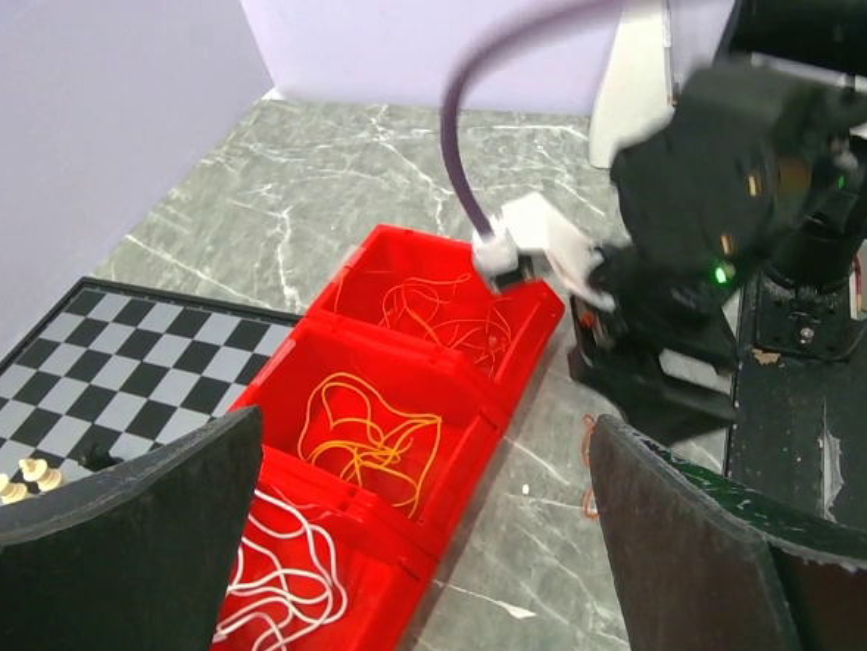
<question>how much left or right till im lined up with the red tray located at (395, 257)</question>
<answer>1.8 inches to the left</answer>
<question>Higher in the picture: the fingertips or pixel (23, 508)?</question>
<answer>the fingertips</answer>
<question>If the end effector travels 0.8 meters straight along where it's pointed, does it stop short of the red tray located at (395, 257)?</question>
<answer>no</answer>
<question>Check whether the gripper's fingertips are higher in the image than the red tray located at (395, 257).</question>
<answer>no</answer>
